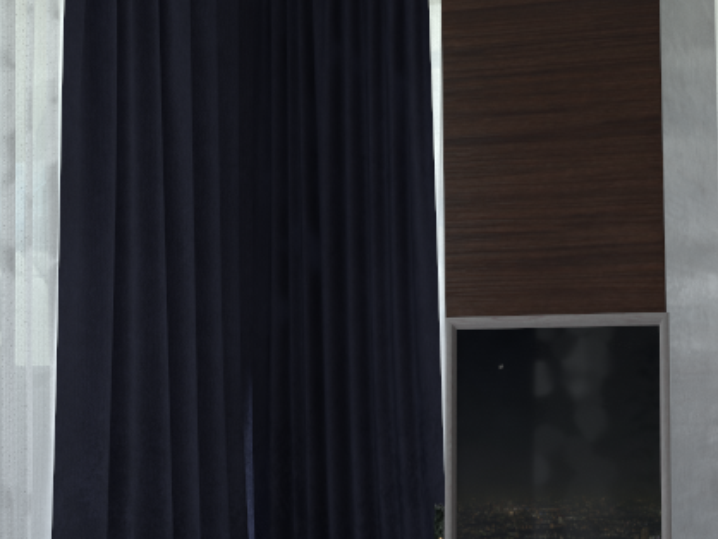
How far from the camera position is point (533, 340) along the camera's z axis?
3.30 m

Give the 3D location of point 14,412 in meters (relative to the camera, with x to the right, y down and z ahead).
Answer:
(-0.88, 0.37, 3.93)

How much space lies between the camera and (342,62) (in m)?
5.12

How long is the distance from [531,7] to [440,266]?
1679 millimetres

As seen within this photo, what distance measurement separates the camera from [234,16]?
5.05 m

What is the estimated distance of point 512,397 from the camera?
3.30 meters

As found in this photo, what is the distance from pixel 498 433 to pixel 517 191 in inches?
21.0

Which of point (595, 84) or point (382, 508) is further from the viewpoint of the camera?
point (382, 508)

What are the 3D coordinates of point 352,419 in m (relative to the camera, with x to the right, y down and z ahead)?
(-0.02, 0.49, 4.93)

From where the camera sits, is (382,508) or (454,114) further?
(382,508)

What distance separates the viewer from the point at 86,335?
4.18 m

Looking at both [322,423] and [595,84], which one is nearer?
[595,84]

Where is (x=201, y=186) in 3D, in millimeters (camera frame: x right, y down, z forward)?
(-495, -263, 4831)

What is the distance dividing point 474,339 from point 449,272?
0.16m

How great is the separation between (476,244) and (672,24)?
66 centimetres

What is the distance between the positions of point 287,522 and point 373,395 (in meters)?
0.53

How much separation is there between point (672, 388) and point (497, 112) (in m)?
0.72

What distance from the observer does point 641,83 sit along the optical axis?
325cm

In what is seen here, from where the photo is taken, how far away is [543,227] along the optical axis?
331cm

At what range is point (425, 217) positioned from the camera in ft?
16.2

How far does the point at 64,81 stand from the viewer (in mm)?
4118
